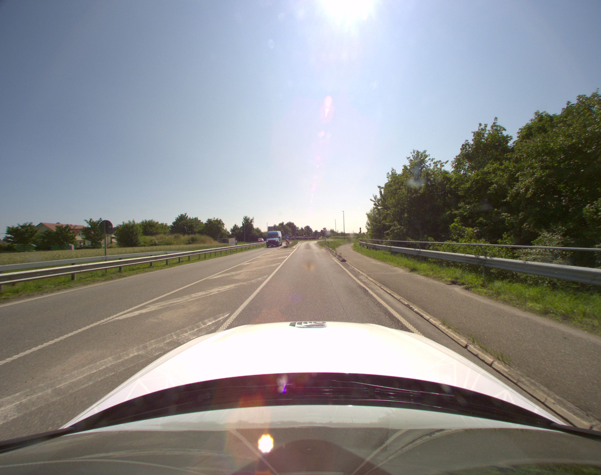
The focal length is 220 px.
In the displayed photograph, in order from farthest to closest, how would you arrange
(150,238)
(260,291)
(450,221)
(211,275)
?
(150,238), (450,221), (211,275), (260,291)

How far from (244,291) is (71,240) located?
8603 centimetres

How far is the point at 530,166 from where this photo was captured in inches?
285

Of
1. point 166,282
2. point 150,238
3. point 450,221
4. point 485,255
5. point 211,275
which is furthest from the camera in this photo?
point 150,238

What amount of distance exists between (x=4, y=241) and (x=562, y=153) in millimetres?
96376

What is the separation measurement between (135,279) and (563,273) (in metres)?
12.8

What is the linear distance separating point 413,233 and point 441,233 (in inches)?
63.0

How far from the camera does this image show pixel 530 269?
17.7 feet

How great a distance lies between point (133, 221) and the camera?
58.5 m

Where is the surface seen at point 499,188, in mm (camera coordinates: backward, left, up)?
(-8483, -7331, 1789)

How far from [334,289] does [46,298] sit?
7.79m

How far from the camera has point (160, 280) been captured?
8.48 meters

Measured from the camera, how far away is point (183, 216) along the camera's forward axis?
7087 cm

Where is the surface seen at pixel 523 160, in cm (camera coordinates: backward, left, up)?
(-745, -726, 248)

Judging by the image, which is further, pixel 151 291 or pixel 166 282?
pixel 166 282

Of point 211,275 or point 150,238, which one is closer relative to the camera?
point 211,275

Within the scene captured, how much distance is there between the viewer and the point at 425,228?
14.4 metres

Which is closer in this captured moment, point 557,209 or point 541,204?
point 557,209

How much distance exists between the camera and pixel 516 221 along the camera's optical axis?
24.8ft

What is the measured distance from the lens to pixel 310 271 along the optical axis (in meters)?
9.68

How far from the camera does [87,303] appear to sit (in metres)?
5.52

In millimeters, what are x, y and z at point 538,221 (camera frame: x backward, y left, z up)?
(-6726, -7000, 433)

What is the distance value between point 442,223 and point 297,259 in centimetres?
888
